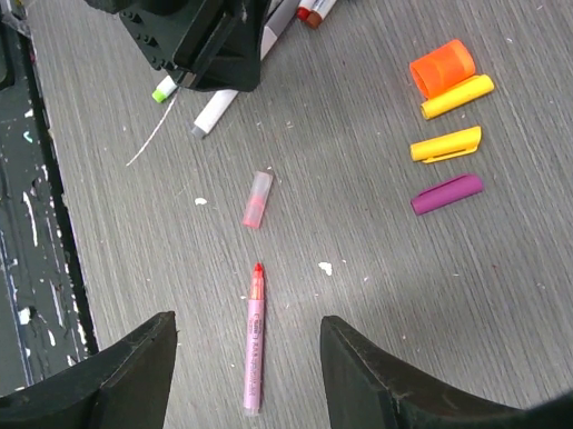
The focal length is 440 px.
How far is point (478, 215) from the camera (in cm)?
27.3
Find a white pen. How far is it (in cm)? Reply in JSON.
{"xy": [277, 22], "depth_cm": 31.5}
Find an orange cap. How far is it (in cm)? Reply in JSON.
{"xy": [438, 71], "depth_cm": 27.1}
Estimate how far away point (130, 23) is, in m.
0.25
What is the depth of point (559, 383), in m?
0.26
